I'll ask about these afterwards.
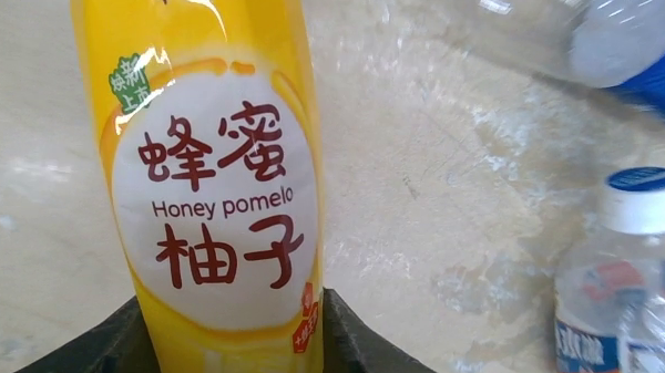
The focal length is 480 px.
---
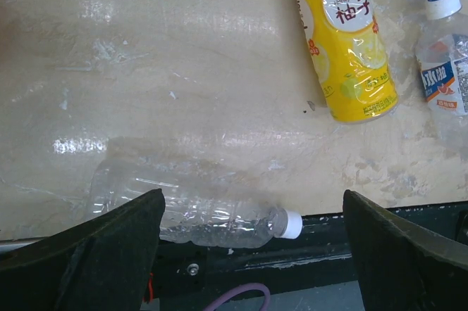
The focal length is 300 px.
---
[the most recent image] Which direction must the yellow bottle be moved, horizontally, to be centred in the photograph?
left
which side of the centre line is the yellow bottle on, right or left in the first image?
left
